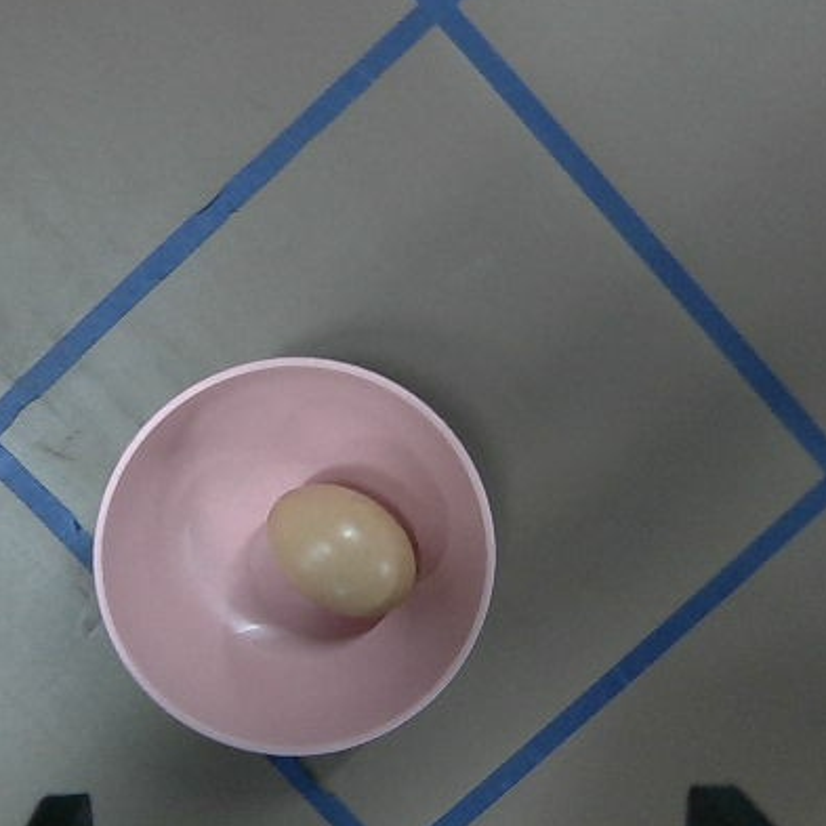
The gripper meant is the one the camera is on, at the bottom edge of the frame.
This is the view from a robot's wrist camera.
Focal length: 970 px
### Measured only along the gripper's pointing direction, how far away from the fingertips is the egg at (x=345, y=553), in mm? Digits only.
188

